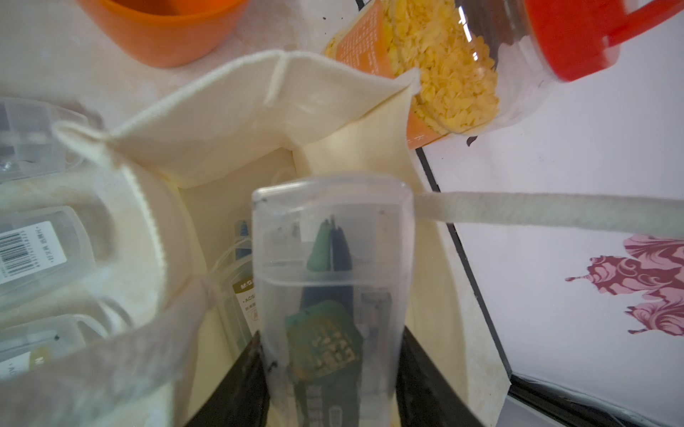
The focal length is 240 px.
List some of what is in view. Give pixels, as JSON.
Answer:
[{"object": "canvas bag", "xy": [240, 122]}]

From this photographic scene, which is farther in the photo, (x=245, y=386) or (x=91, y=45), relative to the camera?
(x=91, y=45)

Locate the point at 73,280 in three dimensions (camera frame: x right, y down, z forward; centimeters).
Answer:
(-16.5, 4.4, 15.2)

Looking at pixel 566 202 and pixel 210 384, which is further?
pixel 210 384

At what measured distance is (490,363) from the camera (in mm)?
418

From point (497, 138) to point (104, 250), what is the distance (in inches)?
16.34

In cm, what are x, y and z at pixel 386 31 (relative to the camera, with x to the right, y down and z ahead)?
(3.5, -10.9, 16.1)

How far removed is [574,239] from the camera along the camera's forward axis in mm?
319

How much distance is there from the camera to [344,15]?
10.99 inches

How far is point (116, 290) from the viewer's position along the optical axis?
0.162 meters

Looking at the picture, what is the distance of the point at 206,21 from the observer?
0.138 metres

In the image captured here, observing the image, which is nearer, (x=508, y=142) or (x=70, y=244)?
(x=70, y=244)

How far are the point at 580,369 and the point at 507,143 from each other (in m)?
0.403

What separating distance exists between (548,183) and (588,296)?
18.0cm

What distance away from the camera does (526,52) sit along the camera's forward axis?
0.127m

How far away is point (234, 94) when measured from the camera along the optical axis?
7.8 cm

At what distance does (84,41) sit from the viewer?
159mm

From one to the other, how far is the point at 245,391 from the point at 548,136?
0.370 metres
